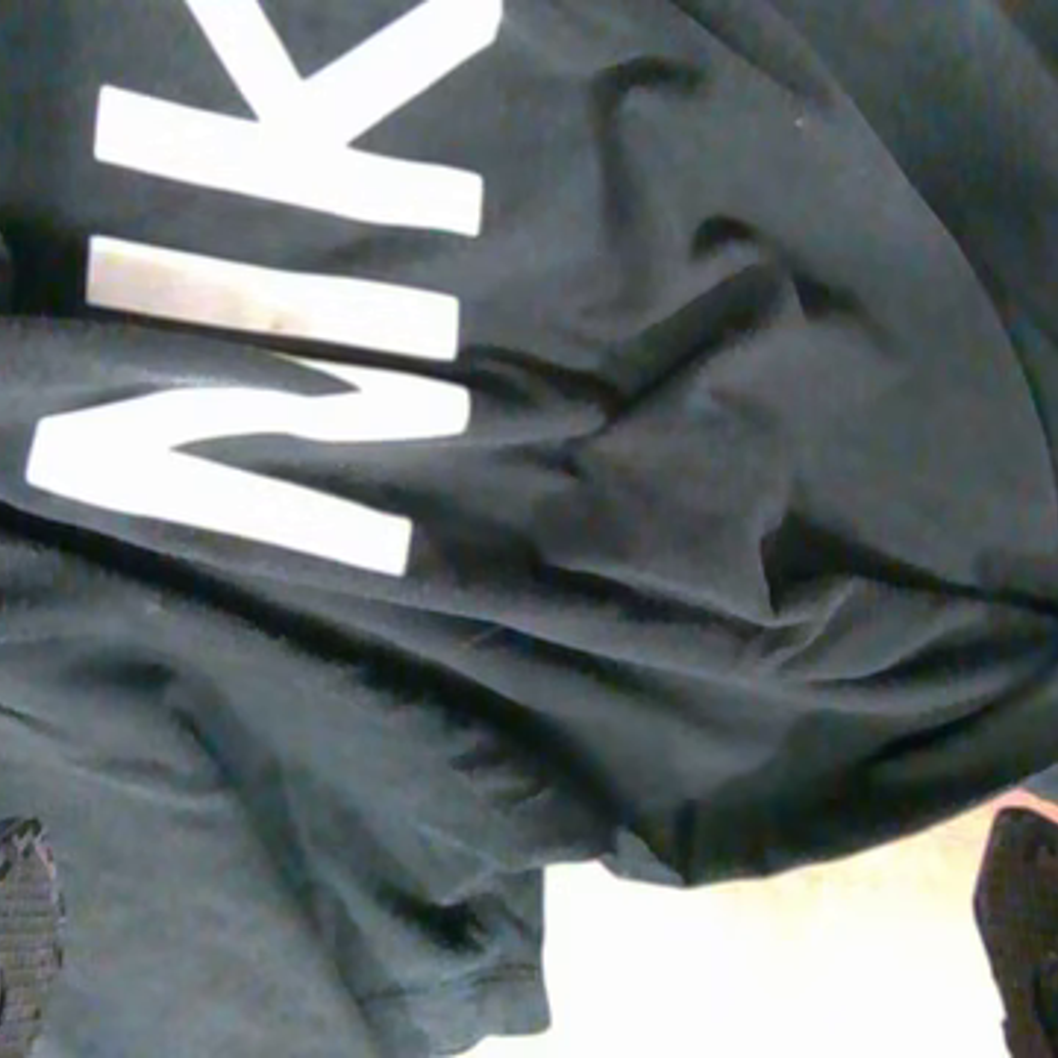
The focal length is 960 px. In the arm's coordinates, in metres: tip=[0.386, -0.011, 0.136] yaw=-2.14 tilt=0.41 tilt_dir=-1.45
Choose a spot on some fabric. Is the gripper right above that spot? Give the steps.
Fabric: at (389, 451)
Going straight down, the gripper lands at: (329, 554)
Gap right in the picture ≈ 0.015 m
Gap up in the picture ≈ 0.024 m
Picture right, in the arm's axes = (cos(yaw), sin(yaw)) = (cos(-2.14), sin(-2.14)) = (-0.539, -0.842)
Picture up, in the arm's axes = (-sin(yaw), cos(yaw)) = (0.842, -0.539)
Move = gap right × picture right + gap up × picture up = 0.015 × (-0.539, -0.842) + 0.024 × (0.842, -0.539) = (0.012, -0.026) m
New position = tip + move = (0.386, -0.011) + (0.012, -0.026) = (0.398, -0.037) m
Length of the move = √(0.012² + (-0.026)²) = 0.029 m
Lined up (within 0.02 m)? 0.029 ≥ 0.02, so no
